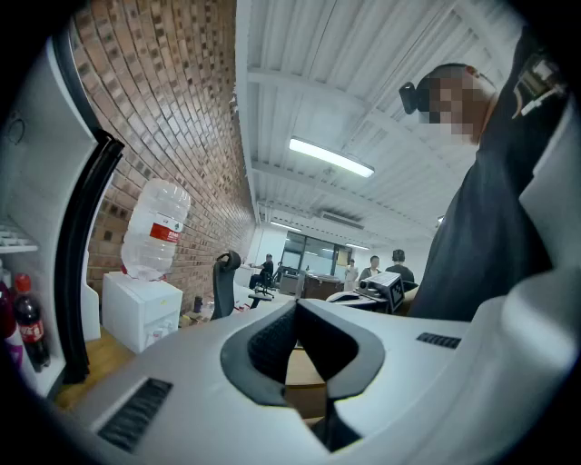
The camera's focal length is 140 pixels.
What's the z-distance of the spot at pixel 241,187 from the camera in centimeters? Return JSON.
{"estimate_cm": 234}
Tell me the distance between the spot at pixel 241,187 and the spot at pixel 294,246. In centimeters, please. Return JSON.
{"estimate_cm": 284}
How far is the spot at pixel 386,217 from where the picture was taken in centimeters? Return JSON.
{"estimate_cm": 354}
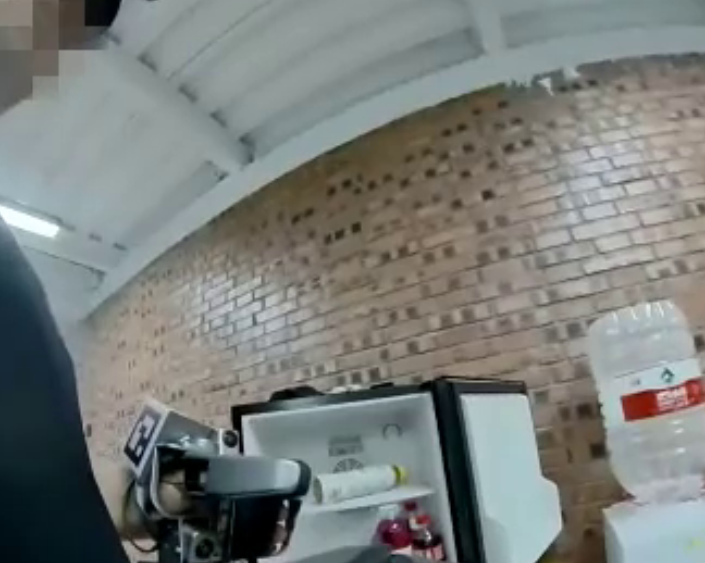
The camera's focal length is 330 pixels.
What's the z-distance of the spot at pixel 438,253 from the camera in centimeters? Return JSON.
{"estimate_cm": 119}
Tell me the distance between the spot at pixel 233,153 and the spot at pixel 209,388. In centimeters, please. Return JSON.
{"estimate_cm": 138}
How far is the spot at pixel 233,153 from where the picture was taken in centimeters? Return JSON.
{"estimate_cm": 201}
